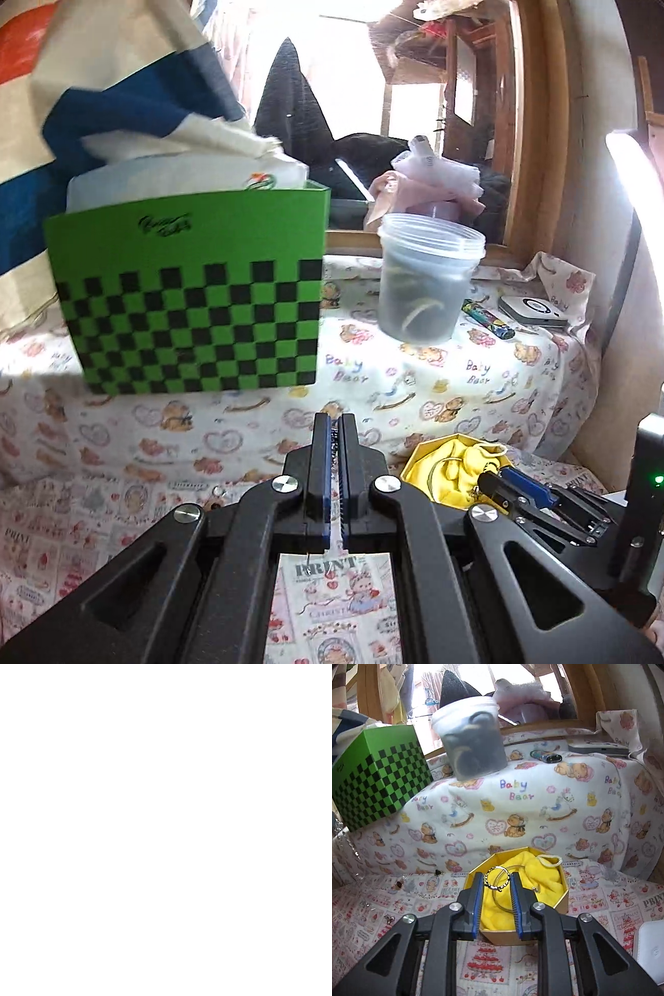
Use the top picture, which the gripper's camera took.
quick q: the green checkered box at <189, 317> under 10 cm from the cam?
No
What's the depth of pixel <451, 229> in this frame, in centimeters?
24.2 cm
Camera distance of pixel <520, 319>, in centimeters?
32.8 cm
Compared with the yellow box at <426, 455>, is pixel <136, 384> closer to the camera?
Yes
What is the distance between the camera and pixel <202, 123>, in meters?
0.126 m
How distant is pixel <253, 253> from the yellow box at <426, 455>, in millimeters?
270 mm
